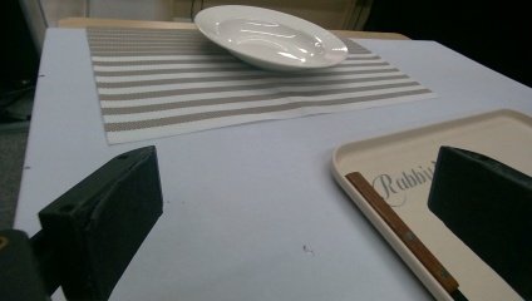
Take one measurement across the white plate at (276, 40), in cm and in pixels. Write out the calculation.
Real size: about 19.8 cm
Edges: (195, 21), (344, 58)
Size in the image = sqrt((344 - 195)^2 + (58 - 21)^2) = 154 px
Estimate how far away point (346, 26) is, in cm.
183.4
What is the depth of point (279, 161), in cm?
23.2
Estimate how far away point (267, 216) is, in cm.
18.8
